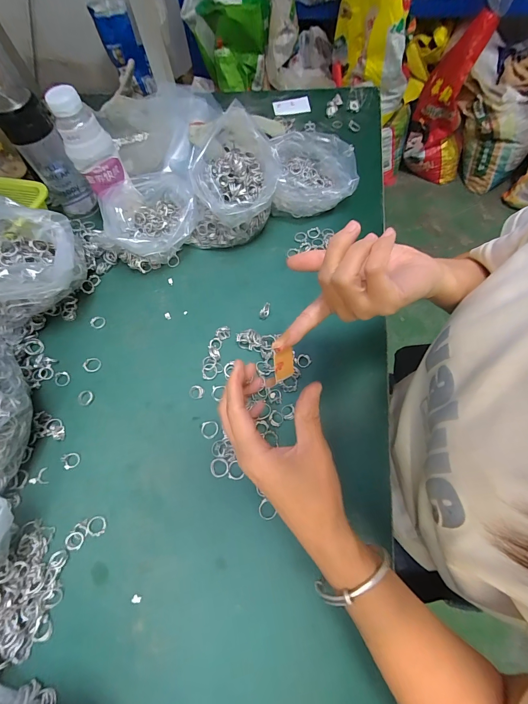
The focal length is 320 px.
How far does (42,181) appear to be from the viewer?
54.1 centimetres

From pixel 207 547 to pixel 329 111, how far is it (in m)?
0.81

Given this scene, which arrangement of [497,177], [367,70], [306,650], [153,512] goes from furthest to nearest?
[497,177] → [367,70] → [153,512] → [306,650]

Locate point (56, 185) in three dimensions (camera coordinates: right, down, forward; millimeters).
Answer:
(-351, -281, 535)

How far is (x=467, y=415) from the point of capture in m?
0.23

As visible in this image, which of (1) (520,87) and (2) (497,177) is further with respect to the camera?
(2) (497,177)

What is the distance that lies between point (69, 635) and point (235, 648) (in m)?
0.17

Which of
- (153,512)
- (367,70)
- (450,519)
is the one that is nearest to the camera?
(450,519)

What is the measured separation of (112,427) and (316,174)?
1.663 ft

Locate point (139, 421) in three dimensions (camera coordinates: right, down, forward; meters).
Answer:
(-0.164, 0.092, 0.419)

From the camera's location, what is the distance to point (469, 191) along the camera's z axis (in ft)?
5.11

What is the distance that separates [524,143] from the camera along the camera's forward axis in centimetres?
137.2

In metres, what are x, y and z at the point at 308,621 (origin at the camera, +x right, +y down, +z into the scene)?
(0.045, 0.273, 0.321)

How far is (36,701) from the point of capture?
29.8 cm

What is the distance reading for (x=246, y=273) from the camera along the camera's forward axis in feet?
1.66

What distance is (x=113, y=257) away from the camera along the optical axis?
53.0 cm

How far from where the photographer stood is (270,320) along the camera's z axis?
469mm

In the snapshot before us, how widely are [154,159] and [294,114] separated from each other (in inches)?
12.61

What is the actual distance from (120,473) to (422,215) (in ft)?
5.63

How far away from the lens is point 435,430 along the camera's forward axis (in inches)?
9.94

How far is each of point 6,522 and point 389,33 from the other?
173.6cm

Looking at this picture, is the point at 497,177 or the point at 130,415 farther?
the point at 497,177

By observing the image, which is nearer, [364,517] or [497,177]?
[364,517]
